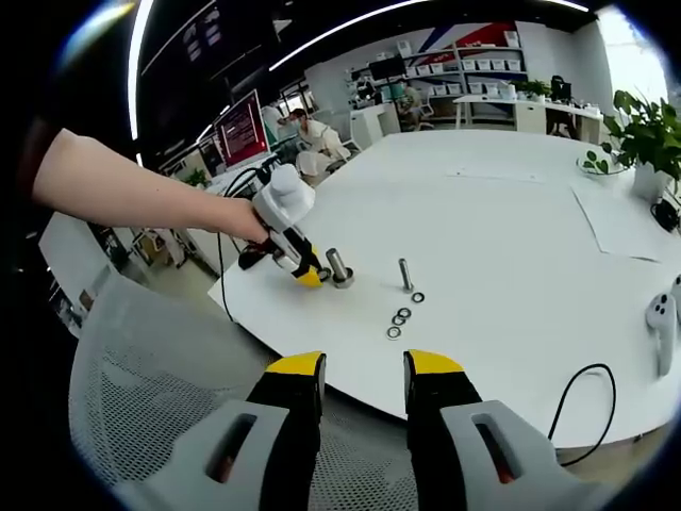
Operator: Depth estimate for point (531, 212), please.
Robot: roughly 14.0 in
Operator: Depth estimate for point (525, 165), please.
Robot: roughly 19.8 in
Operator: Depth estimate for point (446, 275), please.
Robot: roughly 12.6 in
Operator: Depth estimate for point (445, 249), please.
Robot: roughly 14.3 in
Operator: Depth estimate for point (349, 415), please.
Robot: roughly 8.4 in
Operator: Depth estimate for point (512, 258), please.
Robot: roughly 11.7 in
